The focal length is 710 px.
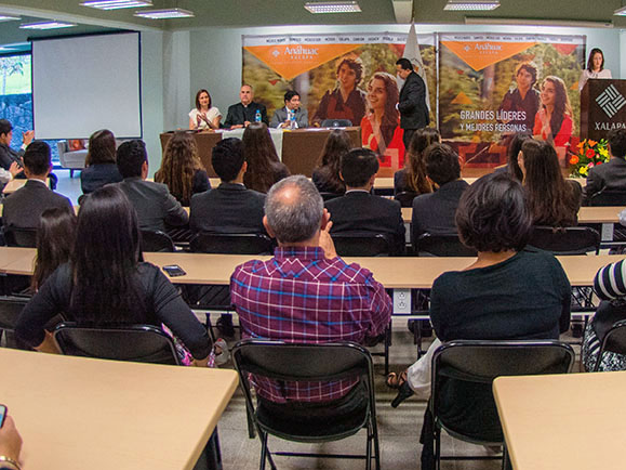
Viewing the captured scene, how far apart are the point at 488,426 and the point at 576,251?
6.50ft

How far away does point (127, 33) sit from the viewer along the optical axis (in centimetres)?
1317

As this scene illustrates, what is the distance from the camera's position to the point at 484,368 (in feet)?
7.01

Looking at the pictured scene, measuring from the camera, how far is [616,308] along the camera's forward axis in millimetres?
2748

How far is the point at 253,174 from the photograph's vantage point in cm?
506

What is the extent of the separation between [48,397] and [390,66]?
10.5 meters

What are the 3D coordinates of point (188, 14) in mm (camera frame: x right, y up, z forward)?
(-1686, 3038, 10218)

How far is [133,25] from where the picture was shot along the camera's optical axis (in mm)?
11657

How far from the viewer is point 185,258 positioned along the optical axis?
12.1 feet

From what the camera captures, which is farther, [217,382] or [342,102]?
[342,102]

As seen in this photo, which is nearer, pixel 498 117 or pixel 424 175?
pixel 424 175

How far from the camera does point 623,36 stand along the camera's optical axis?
39.7 feet

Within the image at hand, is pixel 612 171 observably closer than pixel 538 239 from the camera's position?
No

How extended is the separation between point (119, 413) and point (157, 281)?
87cm

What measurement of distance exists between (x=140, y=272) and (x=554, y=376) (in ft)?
4.65

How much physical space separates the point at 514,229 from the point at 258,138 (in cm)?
301

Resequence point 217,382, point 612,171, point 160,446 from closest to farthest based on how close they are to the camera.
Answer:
point 160,446, point 217,382, point 612,171

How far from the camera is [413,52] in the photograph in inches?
439

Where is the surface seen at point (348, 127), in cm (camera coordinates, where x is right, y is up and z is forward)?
(52, 150, 1003)

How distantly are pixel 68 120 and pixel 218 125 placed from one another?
4.90m

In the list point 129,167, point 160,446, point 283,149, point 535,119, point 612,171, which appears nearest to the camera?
point 160,446

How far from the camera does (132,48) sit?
1302cm

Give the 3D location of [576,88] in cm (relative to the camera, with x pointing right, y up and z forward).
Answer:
(437, 242, 1152)
